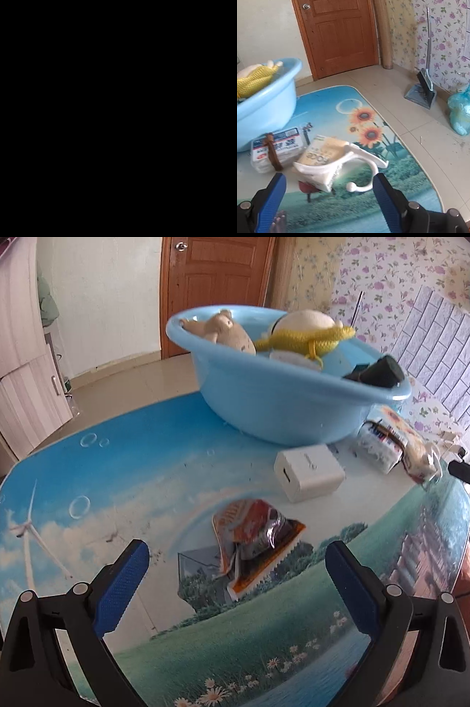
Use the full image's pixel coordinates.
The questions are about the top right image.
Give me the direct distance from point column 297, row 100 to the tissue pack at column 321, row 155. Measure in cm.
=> 20.2 cm
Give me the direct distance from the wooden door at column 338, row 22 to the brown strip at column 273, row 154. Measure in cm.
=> 168.7 cm
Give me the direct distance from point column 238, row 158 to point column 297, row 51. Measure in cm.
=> 152.7 cm
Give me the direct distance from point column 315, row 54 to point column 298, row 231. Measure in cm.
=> 169.2 cm
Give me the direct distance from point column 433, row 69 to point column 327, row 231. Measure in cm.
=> 146.4 cm
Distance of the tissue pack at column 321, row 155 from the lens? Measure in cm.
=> 16.3 cm
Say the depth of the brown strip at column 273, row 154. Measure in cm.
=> 15.8 cm
